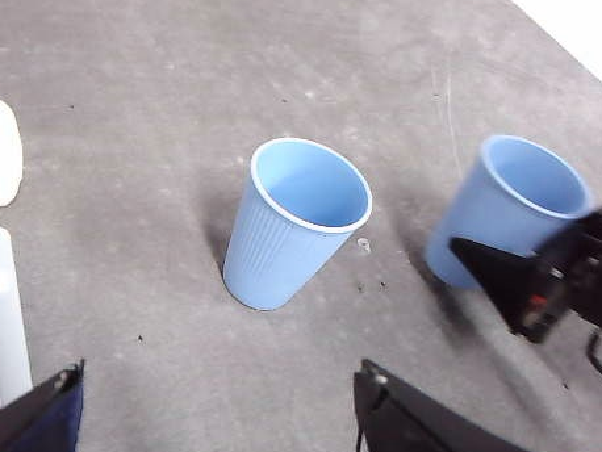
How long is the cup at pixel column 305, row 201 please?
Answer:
11.7 centimeters
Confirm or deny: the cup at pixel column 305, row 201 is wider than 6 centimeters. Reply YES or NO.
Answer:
YES
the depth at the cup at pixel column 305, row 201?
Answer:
43.1 centimeters
